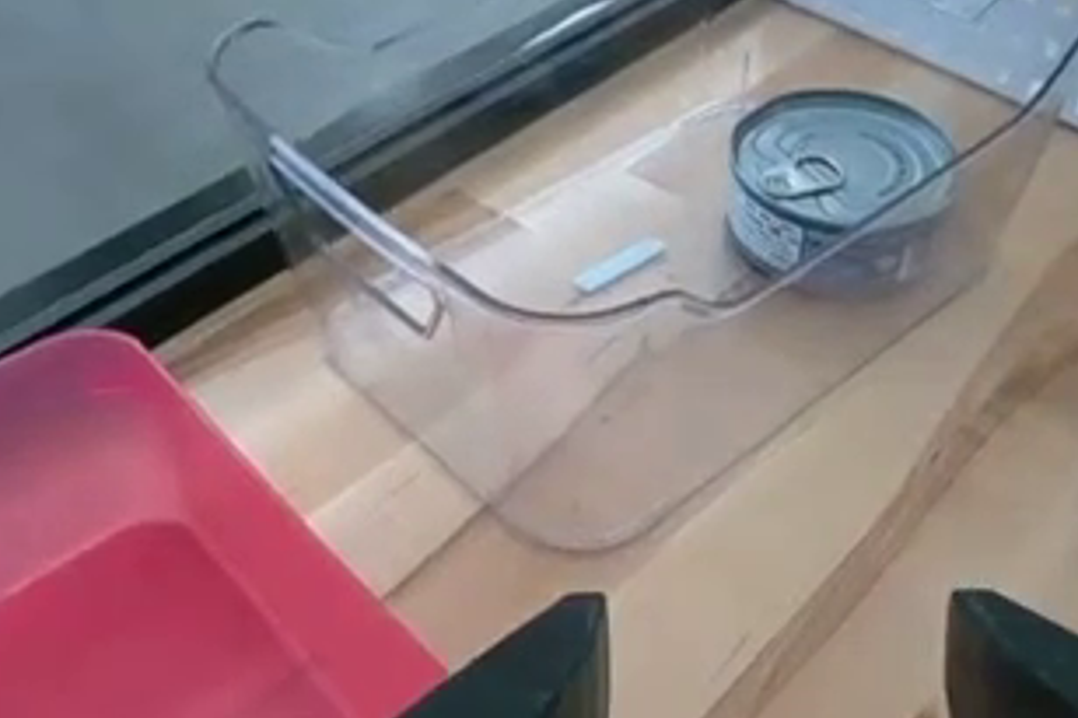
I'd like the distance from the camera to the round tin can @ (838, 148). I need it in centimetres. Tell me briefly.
Measured from the camera, the round tin can @ (838, 148) is 41.9 centimetres away.
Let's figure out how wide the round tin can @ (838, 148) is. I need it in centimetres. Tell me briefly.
Measured across, the round tin can @ (838, 148) comes to 7.5 centimetres.
